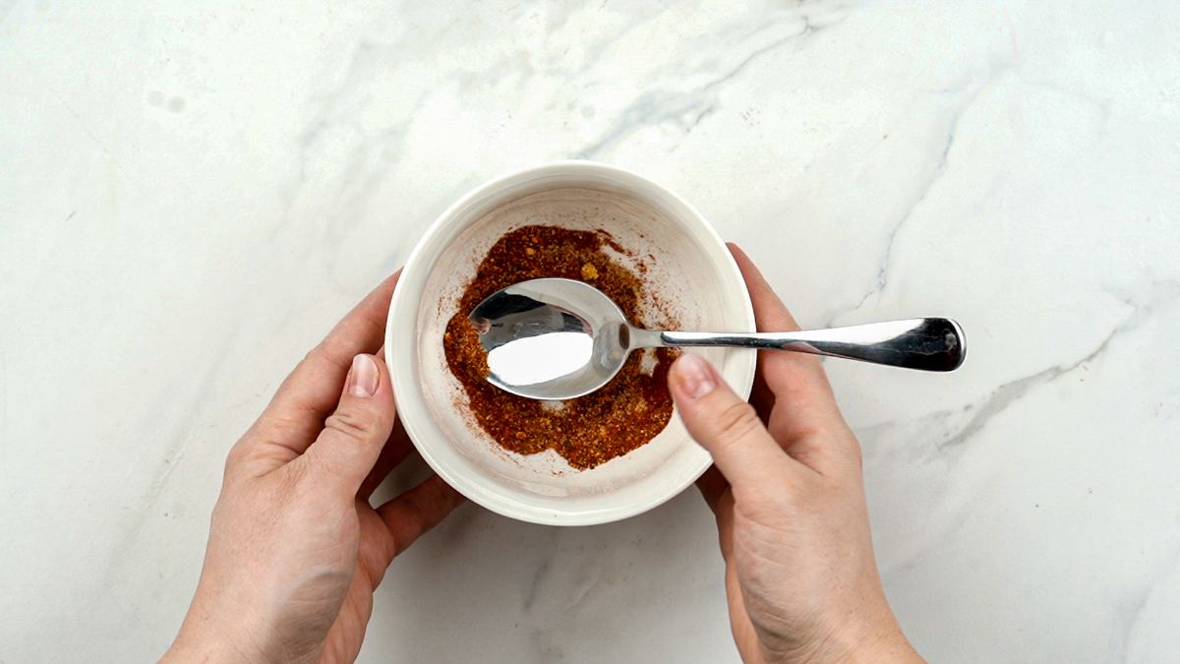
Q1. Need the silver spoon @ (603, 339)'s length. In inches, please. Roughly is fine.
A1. 7

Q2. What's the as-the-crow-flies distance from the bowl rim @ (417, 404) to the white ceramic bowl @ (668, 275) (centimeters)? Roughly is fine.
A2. 11

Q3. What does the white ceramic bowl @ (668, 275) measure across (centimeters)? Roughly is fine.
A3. 13

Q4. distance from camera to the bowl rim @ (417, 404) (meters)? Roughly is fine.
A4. 0.37

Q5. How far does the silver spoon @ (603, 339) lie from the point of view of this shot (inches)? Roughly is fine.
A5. 16

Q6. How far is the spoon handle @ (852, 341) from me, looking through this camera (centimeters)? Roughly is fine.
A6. 35

